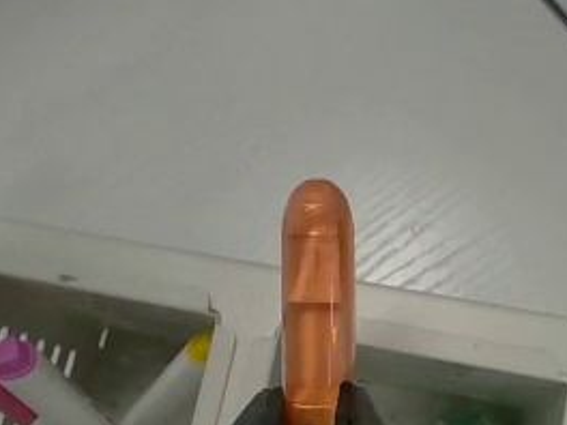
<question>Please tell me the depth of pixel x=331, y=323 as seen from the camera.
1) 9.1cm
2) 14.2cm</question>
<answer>2)</answer>
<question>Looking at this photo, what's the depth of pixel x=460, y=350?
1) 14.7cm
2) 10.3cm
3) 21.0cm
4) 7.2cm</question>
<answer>3)</answer>
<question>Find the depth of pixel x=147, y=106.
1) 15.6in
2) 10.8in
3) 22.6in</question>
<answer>1)</answer>
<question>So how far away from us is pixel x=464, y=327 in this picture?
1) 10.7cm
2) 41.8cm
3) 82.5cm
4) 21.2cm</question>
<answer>4)</answer>
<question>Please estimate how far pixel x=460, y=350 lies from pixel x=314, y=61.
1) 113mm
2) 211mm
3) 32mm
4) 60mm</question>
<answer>2)</answer>
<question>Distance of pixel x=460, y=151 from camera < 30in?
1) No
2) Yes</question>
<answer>2)</answer>
